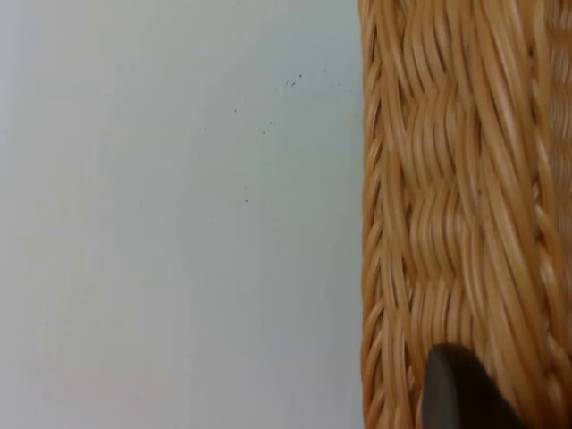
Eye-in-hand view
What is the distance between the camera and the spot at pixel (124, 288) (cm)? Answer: Approximately 22.7 centimetres.
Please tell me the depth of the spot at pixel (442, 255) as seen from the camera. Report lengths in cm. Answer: Estimated at 12.2 centimetres.
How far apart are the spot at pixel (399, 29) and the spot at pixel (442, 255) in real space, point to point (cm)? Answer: Straight line: 6.1 centimetres.
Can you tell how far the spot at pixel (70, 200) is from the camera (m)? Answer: 0.220 metres, roughly.
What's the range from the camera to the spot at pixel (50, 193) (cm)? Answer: Depth: 21.7 centimetres.
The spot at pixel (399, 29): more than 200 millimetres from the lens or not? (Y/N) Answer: N
